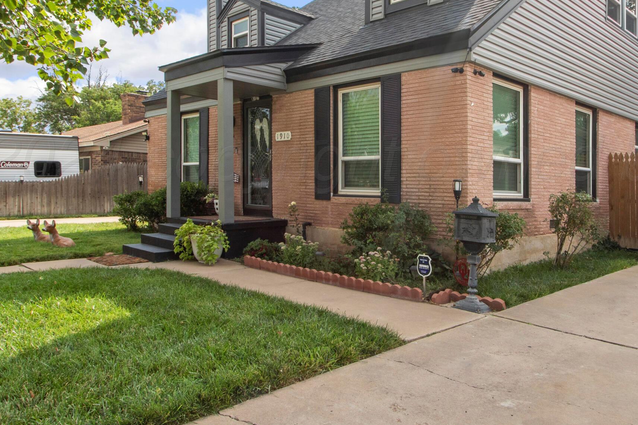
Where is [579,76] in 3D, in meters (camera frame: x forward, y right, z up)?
(9.21, 5.22, 2.71)

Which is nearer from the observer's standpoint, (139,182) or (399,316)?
(399,316)

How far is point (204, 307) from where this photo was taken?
558cm

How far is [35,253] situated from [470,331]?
767 centimetres

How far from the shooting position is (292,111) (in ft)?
31.6

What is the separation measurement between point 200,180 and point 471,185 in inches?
274

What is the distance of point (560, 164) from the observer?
883 cm

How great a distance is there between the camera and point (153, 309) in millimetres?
5567

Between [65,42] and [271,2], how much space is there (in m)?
7.56

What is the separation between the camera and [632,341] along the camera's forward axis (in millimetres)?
4438

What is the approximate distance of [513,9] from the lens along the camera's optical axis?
7463mm

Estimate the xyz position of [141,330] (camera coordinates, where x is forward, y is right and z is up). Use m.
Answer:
(4.84, -1.53, -1.02)

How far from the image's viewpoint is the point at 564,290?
6524 mm

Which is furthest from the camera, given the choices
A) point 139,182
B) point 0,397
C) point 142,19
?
point 139,182

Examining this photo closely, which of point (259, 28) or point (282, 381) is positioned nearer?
point (282, 381)

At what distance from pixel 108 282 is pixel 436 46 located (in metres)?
5.49

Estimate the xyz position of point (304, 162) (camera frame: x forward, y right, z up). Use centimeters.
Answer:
(939, -22, 96)

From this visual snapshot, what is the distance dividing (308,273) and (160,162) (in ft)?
25.7

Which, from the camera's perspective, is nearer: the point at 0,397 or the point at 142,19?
the point at 0,397

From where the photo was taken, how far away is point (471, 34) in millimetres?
6677

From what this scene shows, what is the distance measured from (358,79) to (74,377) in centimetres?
610

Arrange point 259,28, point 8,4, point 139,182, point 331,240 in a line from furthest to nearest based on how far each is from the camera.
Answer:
point 139,182 > point 259,28 > point 331,240 > point 8,4

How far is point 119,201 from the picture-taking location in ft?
43.6
